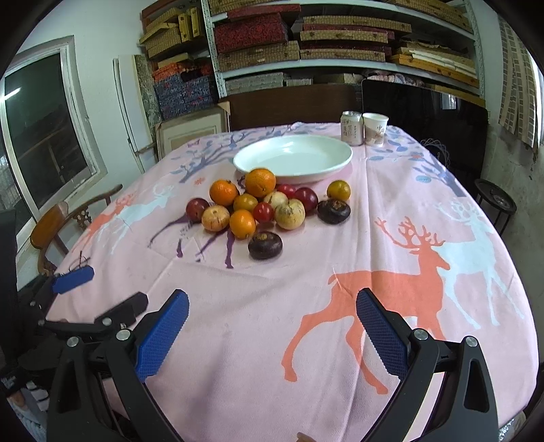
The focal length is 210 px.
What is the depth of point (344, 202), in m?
0.290
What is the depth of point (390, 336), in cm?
6.8
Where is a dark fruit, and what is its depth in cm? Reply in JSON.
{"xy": [333, 210], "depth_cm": 27.6}
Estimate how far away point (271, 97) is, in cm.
113.8
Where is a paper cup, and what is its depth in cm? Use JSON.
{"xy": [374, 121], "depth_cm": 44.0}
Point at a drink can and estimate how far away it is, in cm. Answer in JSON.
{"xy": [350, 121], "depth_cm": 47.1}
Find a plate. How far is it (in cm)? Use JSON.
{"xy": [297, 158], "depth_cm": 45.7}
